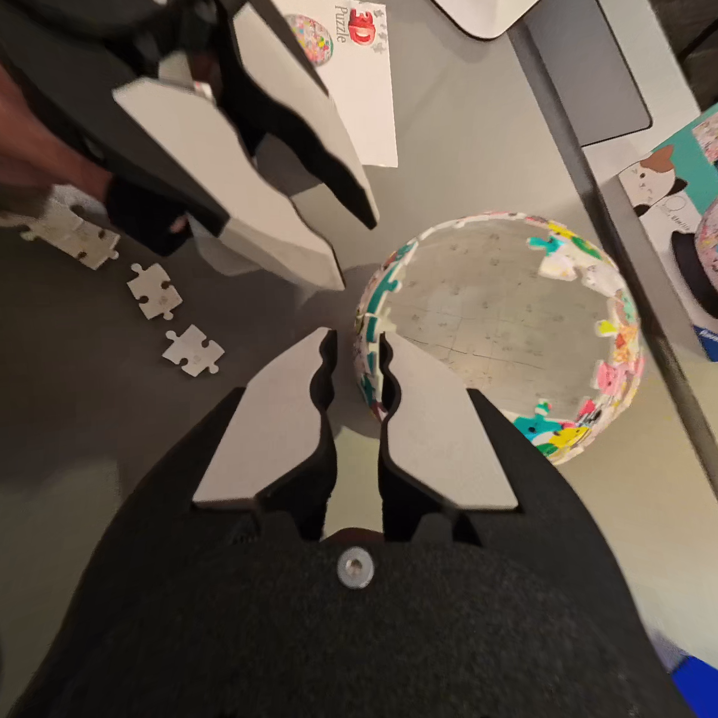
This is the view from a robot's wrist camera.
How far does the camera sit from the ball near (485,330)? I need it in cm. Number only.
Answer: 11.3
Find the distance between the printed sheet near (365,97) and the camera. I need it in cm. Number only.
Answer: 24.5
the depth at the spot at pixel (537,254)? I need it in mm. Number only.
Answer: 109
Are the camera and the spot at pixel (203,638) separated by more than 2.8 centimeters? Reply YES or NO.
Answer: YES
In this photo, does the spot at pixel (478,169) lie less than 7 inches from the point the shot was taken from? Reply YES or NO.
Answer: NO
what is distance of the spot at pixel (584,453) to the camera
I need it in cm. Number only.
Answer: 24.1
